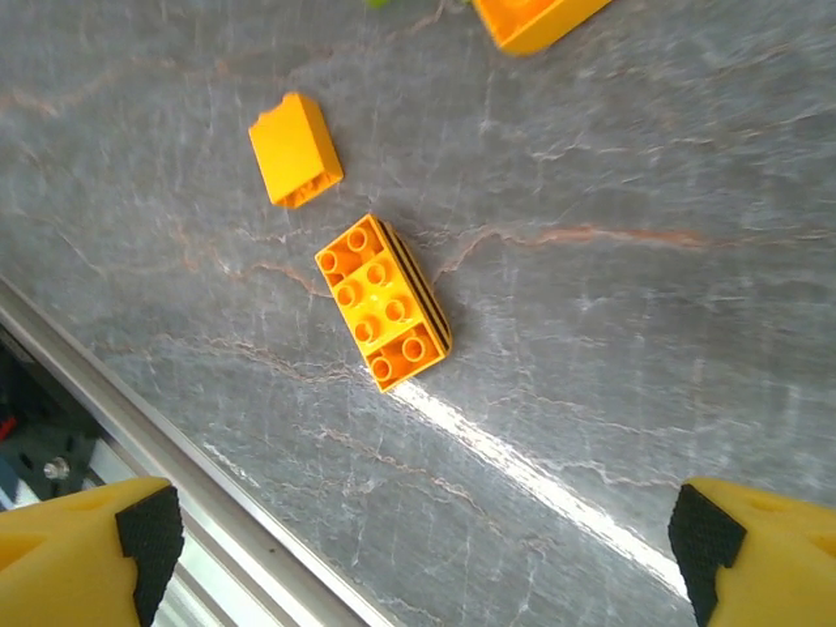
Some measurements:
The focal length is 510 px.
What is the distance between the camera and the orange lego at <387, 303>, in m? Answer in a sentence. The orange lego at <387, 303> is at a depth of 0.193 m.
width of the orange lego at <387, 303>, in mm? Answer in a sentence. The width of the orange lego at <387, 303> is 35 mm.
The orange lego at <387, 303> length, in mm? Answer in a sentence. Along its longest axis, the orange lego at <387, 303> measures 62 mm.
